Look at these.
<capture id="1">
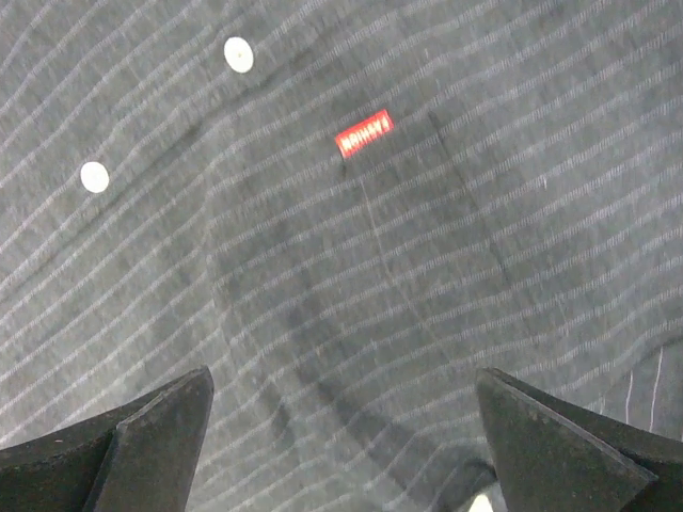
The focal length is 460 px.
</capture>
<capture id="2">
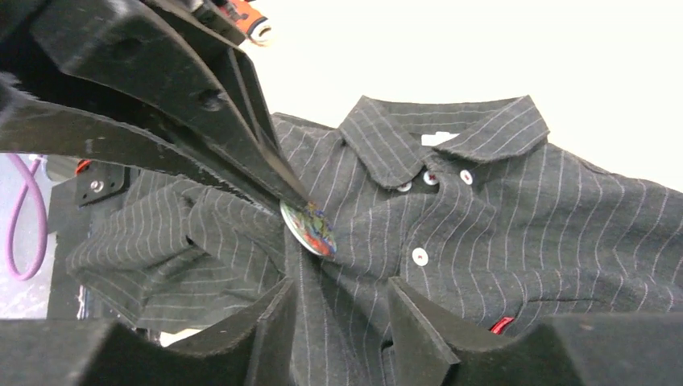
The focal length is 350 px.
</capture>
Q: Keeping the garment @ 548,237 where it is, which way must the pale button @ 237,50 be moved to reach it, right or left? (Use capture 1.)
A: right
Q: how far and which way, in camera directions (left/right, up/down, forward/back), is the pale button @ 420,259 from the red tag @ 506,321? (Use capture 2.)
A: left 5.2 cm, up 3.7 cm and forward 0.9 cm
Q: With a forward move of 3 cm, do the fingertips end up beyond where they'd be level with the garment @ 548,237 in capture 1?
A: no
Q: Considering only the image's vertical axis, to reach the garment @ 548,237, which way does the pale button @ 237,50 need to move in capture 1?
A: down
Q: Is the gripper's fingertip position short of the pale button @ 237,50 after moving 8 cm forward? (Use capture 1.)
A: yes
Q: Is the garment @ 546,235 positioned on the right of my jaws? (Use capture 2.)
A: yes
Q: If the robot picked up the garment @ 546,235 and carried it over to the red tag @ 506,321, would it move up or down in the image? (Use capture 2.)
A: down
